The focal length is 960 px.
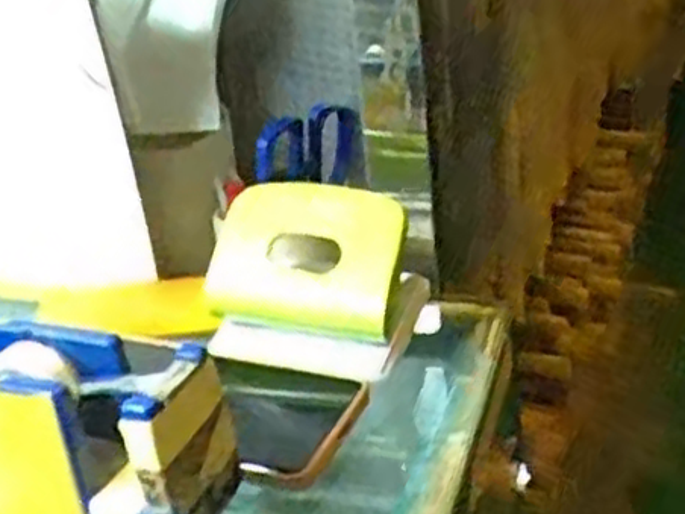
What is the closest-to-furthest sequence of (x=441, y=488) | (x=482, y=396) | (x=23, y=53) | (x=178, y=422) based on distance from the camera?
1. (x=178, y=422)
2. (x=441, y=488)
3. (x=482, y=396)
4. (x=23, y=53)

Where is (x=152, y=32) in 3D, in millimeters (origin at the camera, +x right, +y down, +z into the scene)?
(-112, -132, 572)

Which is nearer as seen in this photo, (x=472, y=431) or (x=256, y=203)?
(x=472, y=431)

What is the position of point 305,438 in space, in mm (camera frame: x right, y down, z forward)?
(-24, 118, 632)

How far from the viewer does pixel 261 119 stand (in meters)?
0.649

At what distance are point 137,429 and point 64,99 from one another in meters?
0.313

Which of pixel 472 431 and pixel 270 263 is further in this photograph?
pixel 270 263

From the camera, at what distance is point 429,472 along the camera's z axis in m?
0.429

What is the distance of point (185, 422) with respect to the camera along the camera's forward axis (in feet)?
1.184

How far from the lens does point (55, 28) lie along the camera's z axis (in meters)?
0.578

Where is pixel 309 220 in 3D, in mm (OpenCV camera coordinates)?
(-17, -19, 494)

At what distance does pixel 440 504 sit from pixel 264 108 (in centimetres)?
32.5

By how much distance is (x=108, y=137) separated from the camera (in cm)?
59.5

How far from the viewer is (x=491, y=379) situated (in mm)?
483

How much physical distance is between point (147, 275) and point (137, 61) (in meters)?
0.128

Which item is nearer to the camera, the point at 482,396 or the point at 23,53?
the point at 482,396

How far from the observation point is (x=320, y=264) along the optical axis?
489 mm

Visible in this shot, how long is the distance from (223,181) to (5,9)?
6.58 inches

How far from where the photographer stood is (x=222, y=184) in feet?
2.109

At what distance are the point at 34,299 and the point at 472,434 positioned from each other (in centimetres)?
31.2

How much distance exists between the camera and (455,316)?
550 mm

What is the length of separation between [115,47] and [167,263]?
0.432 ft

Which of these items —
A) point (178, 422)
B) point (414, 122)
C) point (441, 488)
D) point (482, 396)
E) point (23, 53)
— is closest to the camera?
point (178, 422)
